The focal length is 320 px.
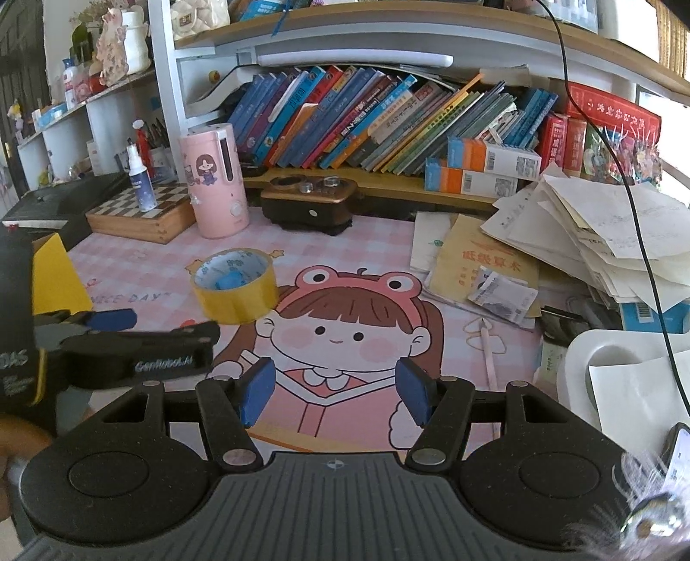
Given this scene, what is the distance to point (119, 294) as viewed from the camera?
1.212 ft

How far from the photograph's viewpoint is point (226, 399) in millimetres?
80

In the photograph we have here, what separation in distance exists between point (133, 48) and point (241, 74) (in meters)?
0.253

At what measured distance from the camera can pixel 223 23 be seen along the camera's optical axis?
0.386 meters

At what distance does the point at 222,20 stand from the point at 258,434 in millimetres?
598

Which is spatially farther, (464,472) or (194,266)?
(194,266)

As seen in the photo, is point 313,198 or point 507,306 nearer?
point 507,306

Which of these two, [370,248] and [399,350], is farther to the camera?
[370,248]

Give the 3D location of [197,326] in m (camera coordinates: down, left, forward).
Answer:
(0.028, 0.095, 0.208)

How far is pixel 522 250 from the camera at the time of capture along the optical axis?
34.8 centimetres

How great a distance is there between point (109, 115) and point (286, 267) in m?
0.803

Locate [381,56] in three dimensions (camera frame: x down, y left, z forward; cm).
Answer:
(-34.3, -7.1, 38.8)

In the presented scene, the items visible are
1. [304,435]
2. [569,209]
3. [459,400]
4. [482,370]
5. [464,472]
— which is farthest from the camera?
[569,209]

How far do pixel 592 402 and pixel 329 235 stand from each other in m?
0.375

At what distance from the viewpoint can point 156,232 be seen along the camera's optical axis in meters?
0.457

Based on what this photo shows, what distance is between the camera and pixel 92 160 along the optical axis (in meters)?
0.751

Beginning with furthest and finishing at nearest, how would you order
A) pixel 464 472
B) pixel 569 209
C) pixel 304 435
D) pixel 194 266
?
pixel 194 266 → pixel 569 209 → pixel 304 435 → pixel 464 472

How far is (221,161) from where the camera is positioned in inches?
15.56

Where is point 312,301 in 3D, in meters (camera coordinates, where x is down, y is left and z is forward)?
(0.016, 0.023, 0.339)

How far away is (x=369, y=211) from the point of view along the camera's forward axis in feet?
1.646

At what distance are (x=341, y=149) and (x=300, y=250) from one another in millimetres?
226

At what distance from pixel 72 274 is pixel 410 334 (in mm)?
407

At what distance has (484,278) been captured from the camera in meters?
0.337
